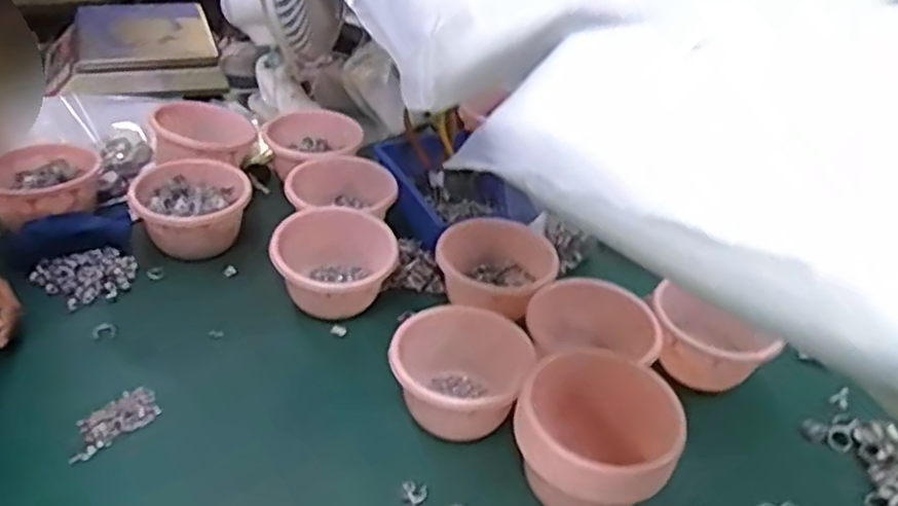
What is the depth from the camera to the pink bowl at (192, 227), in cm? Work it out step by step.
Opposite edges: (126, 198), (251, 198)
Real span parallel to the image plane ≈ 16.9 cm
Span in the image = 251 - 126 = 125 px
Focal length ≈ 720 px
Depth = focal length · real span / span in the image = 720 · 16.9 / 125 = 97.3 cm
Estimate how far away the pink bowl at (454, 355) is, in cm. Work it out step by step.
Opposite edges: (387, 359), (537, 359)
Real span parallel to the image plane ≈ 16.4 cm
Span in the image = 537 - 387 = 150 px
Depth = focal length · real span / span in the image = 720 · 16.4 / 150 = 78.7 cm
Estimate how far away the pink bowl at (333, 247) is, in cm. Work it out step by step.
Opposite edges: (268, 255), (398, 255)
Real span parallel to the image plane ≈ 16.4 cm
Span in the image = 398 - 268 = 130 px
Depth = focal length · real span / span in the image = 720 · 16.4 / 130 = 90.8 cm
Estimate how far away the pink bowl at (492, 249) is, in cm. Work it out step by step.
Opposite edges: (436, 261), (559, 261)
Real span parallel to the image plane ≈ 16.0 cm
Span in the image = 559 - 436 = 123 px
Depth = focal length · real span / span in the image = 720 · 16.0 / 123 = 93.7 cm
